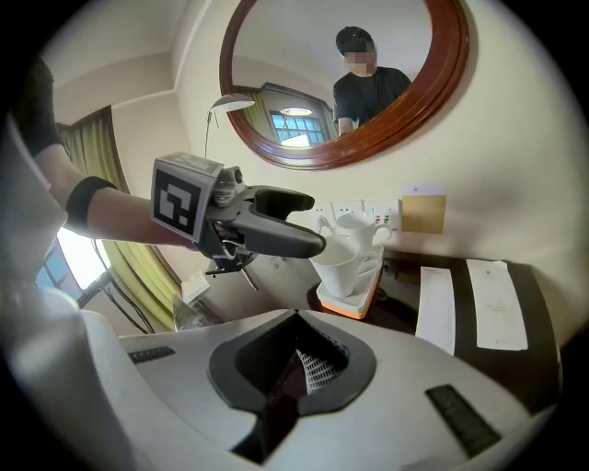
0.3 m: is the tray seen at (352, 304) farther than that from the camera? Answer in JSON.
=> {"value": false}
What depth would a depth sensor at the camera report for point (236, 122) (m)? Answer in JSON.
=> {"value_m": 0.436}
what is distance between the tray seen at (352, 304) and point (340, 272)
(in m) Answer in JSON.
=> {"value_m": 0.077}
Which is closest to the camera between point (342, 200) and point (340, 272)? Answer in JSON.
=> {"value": "point (340, 272)"}
